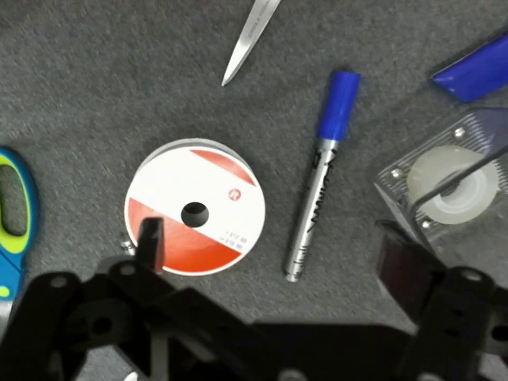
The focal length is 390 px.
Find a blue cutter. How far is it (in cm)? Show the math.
Pixel: (489, 61)
Edge pixels: (483, 45), (506, 84)
Apparent size = √((506 − 483)² + (84 − 45)²) = 45 px
True size ≈ 3.3 cm
Distance = focal length × true size / apparent size = 390 × 3.3 / 45 = 28.6 cm
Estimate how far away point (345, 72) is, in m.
0.261
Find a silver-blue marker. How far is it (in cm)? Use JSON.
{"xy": [316, 195], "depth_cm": 29.2}
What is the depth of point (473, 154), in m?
0.281
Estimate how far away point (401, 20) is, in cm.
26.2
